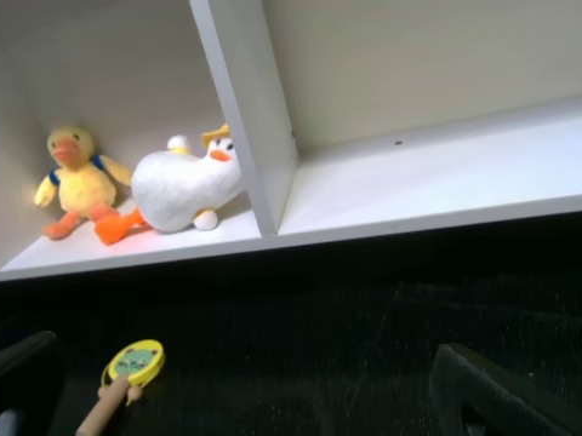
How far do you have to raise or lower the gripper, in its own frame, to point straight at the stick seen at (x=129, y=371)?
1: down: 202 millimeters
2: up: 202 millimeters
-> 1
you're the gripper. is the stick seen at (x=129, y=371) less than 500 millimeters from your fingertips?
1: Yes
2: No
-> 1
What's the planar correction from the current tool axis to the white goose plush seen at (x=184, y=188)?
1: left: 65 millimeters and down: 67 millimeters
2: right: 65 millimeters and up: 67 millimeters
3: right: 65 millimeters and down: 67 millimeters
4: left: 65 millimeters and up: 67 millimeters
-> 1
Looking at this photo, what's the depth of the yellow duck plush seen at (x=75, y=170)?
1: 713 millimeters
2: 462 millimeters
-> 2
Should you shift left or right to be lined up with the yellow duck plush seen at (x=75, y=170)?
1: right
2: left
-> 2
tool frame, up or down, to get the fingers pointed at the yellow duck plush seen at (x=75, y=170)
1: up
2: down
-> 2
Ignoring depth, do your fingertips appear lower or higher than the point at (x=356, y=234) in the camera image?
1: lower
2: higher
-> 1
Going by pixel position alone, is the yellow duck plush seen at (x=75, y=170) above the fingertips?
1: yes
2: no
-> 1
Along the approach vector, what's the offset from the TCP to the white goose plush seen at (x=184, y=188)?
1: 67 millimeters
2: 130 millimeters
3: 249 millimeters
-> 3
